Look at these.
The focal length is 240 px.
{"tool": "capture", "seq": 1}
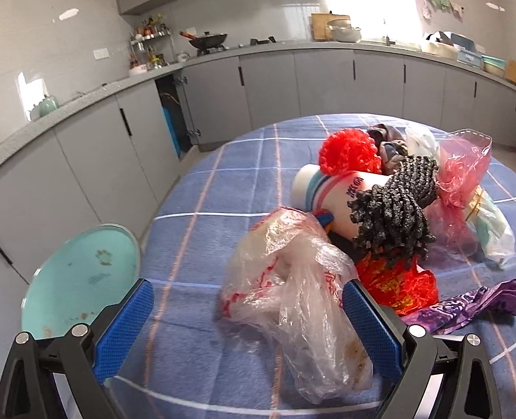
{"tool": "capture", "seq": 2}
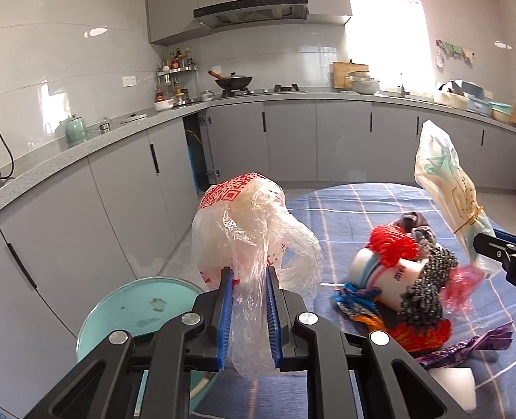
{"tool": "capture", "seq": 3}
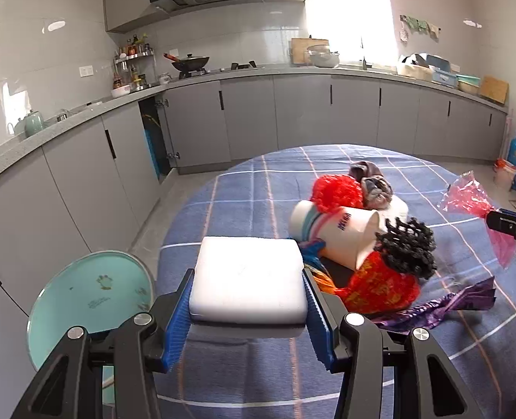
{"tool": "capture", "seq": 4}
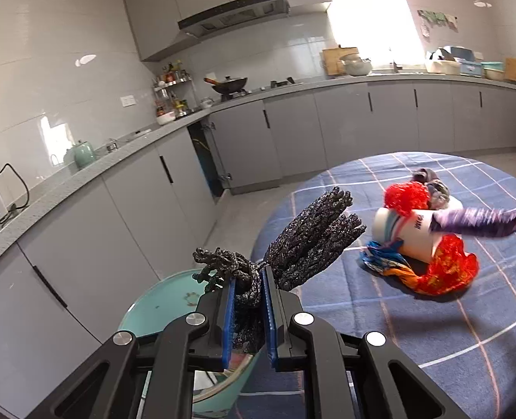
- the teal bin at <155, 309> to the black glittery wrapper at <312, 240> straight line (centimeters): 32.3
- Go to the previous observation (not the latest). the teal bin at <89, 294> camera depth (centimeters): 30.3
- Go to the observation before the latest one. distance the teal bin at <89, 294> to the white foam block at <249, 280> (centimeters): 35.4
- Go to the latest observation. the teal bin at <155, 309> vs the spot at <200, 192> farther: spot at <200, 192>
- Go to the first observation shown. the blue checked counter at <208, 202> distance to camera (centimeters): 26.6
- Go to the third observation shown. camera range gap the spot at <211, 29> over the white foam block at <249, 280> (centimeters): 158.6
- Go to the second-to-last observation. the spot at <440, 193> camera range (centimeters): 34.0
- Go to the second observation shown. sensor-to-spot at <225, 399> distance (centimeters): 16.5
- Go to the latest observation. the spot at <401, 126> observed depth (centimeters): 156.5
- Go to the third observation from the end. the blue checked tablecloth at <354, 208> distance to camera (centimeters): 44.5
